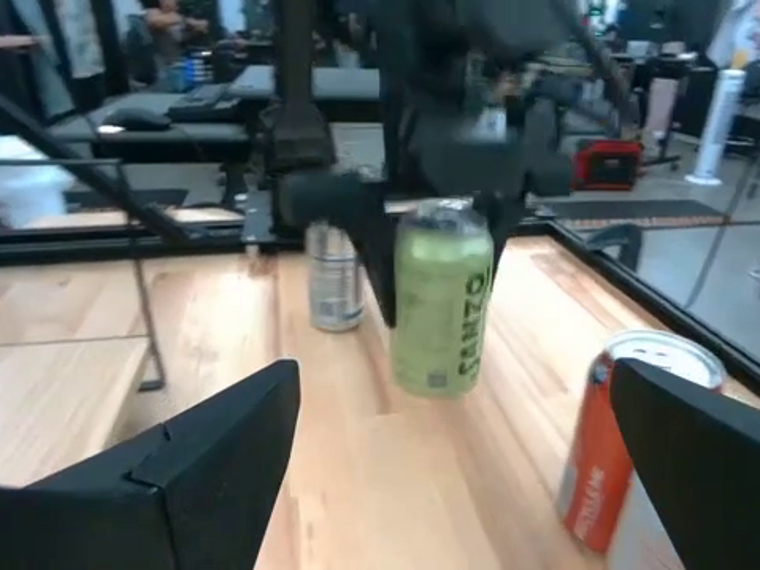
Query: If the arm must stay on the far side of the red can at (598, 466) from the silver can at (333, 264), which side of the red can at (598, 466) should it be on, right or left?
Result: right
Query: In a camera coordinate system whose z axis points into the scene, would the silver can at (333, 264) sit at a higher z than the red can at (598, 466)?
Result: yes
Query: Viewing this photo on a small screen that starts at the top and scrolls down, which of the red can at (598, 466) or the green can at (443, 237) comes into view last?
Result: the red can
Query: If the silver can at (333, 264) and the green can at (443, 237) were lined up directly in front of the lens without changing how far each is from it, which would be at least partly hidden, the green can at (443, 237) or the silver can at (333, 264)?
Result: the silver can
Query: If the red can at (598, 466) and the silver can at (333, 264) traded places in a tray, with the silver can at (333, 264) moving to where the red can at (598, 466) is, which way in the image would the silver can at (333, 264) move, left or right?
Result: right
